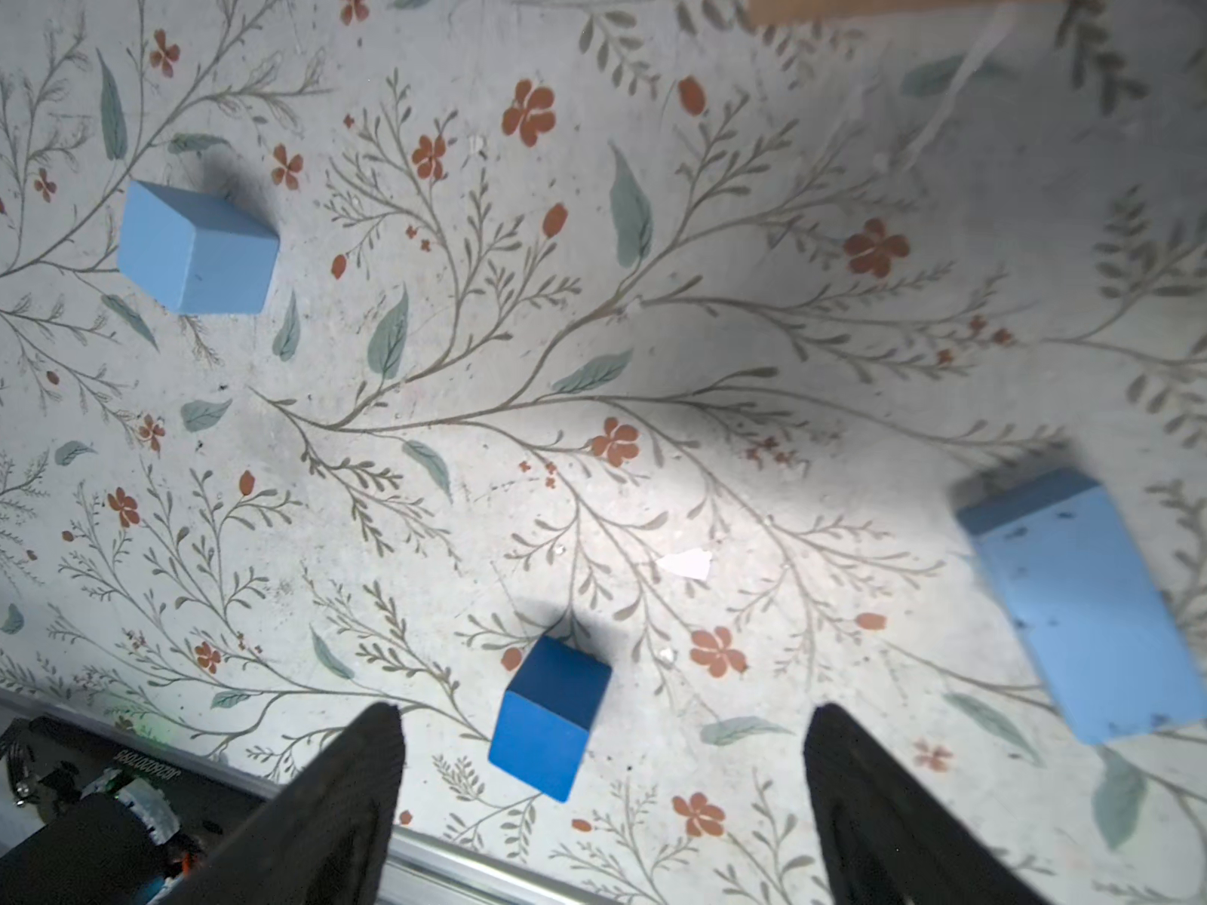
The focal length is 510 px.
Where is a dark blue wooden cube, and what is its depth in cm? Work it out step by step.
Pixel: (549, 717)
Endpoints: (502, 700), (590, 731)
Size in the image = sqrt((590 - 502)^2 + (731 - 700)^2) = 93 px
Real size ≈ 2.9 cm
Depth = focal length * real size / size in the image = 510 * 2.9 / 93 = 15.9 cm
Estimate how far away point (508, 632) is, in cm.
19.3
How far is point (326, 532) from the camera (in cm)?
20.9
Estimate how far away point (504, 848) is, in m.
0.218
